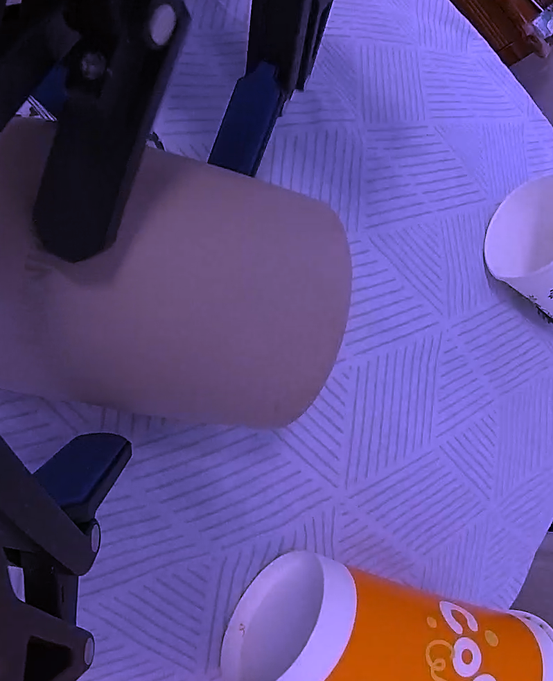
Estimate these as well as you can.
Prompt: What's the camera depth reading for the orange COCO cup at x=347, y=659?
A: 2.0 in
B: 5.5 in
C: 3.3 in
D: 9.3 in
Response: B

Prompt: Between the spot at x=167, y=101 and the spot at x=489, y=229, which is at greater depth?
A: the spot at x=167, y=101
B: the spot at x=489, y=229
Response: B

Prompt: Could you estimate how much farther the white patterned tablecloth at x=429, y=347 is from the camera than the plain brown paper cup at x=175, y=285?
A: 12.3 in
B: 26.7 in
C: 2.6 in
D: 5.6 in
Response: D

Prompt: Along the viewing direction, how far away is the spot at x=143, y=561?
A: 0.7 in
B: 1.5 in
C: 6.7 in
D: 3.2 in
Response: C

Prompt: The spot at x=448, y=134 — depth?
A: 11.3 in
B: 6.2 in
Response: A

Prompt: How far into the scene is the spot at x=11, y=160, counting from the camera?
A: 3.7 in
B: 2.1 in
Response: A

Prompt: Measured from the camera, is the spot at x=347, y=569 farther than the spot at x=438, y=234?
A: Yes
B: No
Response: B

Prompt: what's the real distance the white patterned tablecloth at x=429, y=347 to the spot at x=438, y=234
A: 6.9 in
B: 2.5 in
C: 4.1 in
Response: B

